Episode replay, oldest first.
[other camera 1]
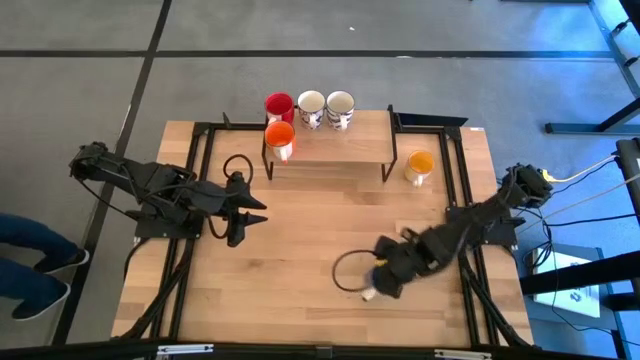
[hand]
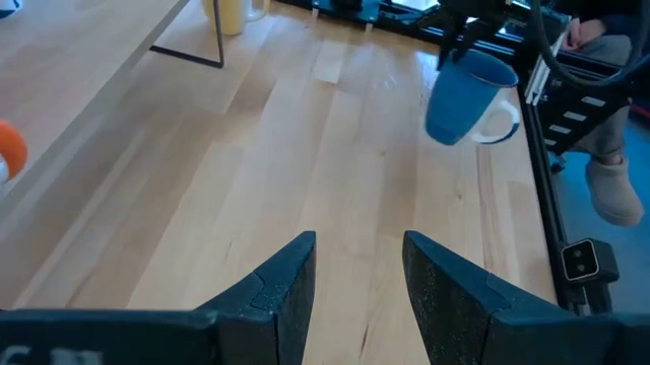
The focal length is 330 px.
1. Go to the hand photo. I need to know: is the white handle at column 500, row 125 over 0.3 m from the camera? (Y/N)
Y
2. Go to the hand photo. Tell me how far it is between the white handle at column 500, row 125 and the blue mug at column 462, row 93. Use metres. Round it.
0.10 m
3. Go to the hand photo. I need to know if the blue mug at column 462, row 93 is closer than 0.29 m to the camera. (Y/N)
N
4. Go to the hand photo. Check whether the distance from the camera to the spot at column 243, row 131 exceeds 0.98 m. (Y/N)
N
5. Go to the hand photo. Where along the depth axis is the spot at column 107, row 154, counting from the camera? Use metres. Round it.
0.40 m
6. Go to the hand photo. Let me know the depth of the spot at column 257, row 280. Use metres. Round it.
0.07 m
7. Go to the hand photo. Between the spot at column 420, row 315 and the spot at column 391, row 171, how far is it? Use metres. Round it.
0.38 m
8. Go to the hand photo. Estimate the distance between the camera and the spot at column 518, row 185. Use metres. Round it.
0.48 m
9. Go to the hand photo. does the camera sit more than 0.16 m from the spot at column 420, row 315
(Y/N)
N
